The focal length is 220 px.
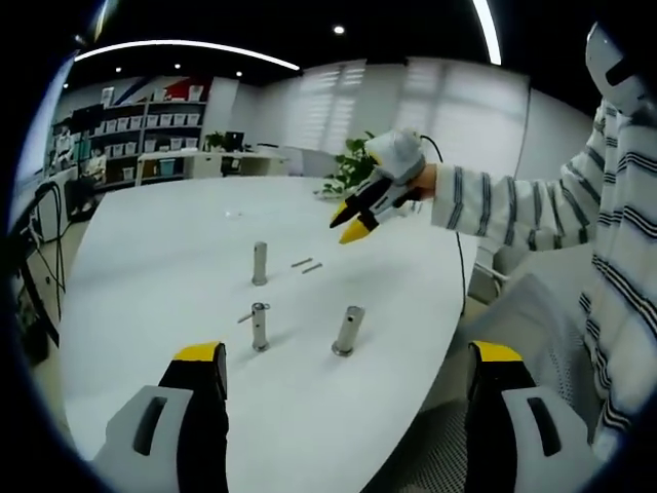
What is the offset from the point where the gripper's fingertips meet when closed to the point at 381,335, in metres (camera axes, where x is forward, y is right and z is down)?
(0.169, 0.050, 0.059)

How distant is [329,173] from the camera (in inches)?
66.23

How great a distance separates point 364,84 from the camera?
2586 millimetres

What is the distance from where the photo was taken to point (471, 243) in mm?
917

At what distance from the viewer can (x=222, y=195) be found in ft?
2.27

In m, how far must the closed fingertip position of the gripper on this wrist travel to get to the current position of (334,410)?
0.11

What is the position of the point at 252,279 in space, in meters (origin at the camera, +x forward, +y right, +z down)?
(0.327, -0.146, 0.046)

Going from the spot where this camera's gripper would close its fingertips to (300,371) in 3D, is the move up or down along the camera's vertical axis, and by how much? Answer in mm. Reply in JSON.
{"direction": "down", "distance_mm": 71}

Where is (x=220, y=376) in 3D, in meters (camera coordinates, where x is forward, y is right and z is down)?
(0.075, -0.056, 0.057)

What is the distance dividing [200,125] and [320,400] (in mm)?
5745

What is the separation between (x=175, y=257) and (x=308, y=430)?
356 mm

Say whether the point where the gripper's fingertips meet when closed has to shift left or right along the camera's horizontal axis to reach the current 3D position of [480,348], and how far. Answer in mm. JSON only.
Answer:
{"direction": "right", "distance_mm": 67}

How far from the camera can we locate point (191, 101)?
10.163 ft

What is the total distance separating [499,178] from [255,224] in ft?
1.78

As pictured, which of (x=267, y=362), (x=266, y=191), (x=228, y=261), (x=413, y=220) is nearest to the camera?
(x=267, y=362)

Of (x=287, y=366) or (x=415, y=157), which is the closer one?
(x=287, y=366)

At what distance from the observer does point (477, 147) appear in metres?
1.90

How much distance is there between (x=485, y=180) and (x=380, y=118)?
114.44 inches

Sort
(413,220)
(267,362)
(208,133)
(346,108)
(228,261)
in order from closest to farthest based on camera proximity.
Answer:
(267,362) → (228,261) → (413,220) → (346,108) → (208,133)

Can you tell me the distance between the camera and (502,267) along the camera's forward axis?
1128 mm

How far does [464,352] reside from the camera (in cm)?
29.7

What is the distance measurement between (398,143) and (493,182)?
16.3cm

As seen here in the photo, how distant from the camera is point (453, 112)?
77.26 inches

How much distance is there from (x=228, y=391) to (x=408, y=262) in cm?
47.6

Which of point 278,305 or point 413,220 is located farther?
point 413,220

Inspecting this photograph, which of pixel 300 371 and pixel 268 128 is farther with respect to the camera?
pixel 268 128

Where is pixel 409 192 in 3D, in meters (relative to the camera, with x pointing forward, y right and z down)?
(0.314, 0.102, -0.090)
